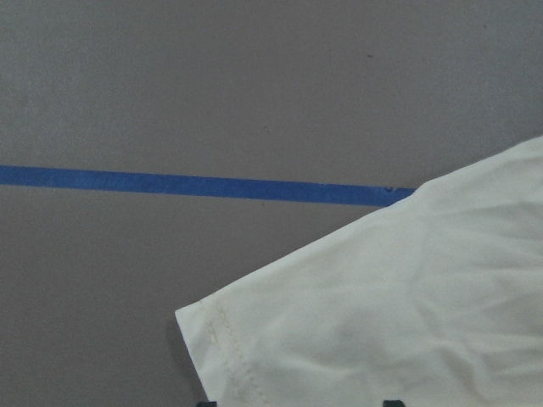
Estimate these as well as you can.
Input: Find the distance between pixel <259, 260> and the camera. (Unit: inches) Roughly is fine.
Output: 7
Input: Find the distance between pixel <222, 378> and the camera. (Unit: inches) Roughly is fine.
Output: 6
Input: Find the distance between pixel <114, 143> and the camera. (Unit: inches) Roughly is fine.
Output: 8
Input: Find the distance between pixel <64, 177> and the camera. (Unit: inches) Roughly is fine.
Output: 8
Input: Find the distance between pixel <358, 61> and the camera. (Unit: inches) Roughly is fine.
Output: 8
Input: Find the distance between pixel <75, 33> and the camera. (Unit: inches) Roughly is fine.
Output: 9
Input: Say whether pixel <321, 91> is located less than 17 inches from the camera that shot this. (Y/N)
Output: Y.
